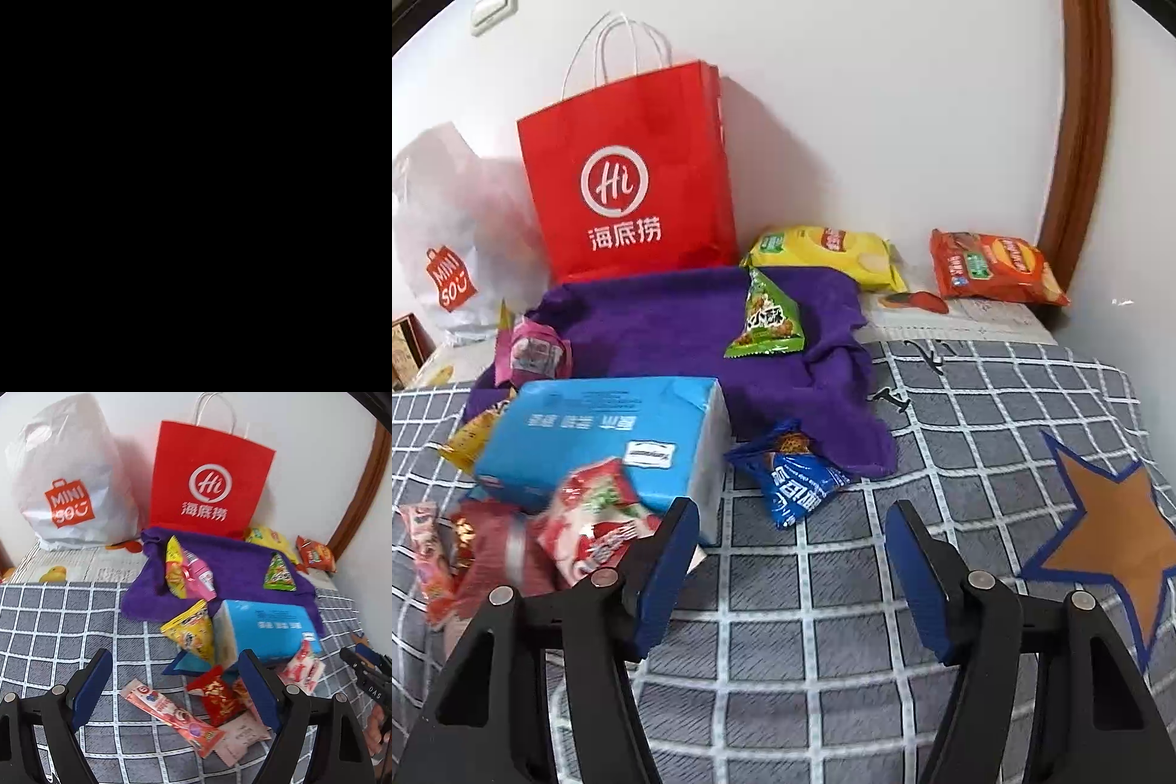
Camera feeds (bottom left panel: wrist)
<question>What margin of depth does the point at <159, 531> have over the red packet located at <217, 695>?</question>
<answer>19 cm</answer>
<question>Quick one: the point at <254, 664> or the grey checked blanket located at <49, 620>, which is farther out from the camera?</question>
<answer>the grey checked blanket located at <49, 620></answer>
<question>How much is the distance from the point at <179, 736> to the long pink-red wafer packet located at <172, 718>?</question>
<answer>3 cm</answer>
